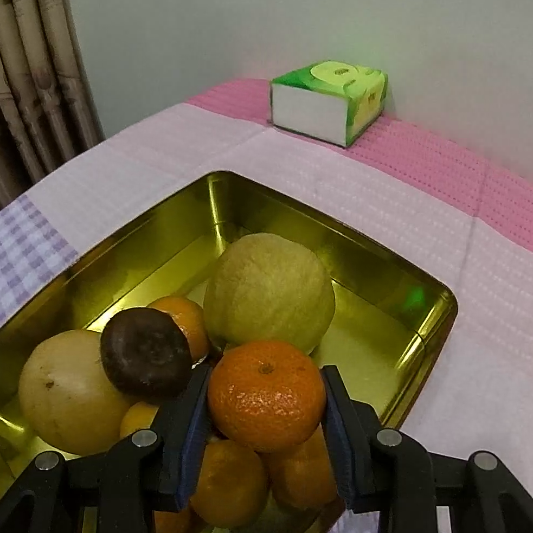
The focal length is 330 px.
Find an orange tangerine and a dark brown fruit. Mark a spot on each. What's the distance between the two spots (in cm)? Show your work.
Orange tangerine: at (266, 395), depth: about 9.0 cm
Dark brown fruit: at (146, 353), depth: about 12.5 cm
Difference across the image: about 4.8 cm
Depth difference = 12.5 - 9.0 = 3.5 cm
Distance = sqrt(difference across the image^2 + depth difference^2) = sqrt(4.8^2 + 3.5^2) = 5.9 cm
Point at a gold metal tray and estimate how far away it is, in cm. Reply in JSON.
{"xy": [381, 258], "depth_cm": 17.0}
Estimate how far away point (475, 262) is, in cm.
22.3
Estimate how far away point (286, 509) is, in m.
0.133
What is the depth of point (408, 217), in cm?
25.4
